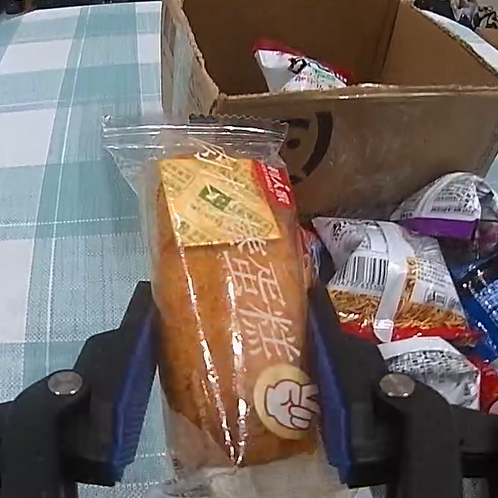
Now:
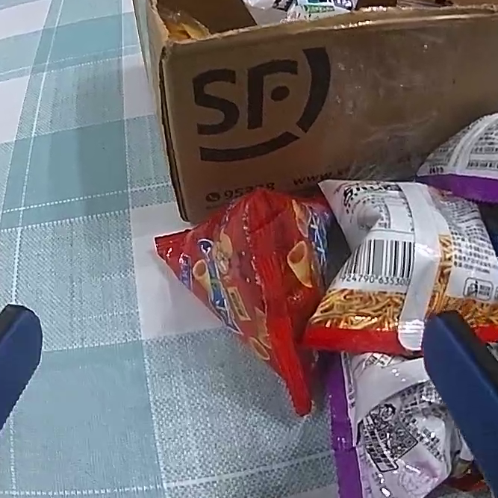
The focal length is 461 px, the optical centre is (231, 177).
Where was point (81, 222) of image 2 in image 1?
[110, 237]
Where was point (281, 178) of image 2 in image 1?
hidden
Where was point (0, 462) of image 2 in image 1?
hidden
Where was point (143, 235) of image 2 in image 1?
hidden
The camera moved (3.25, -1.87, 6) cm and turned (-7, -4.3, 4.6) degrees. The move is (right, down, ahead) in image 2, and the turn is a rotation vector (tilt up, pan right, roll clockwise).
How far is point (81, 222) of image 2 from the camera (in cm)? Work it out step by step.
Match in image 1: (110, 237)
Lens distortion: too large to triangulate
Estimated depth: about 27.7 cm
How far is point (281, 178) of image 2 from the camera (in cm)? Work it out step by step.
Match in image 1: hidden, so can't triangulate
Estimated depth: about 25.3 cm
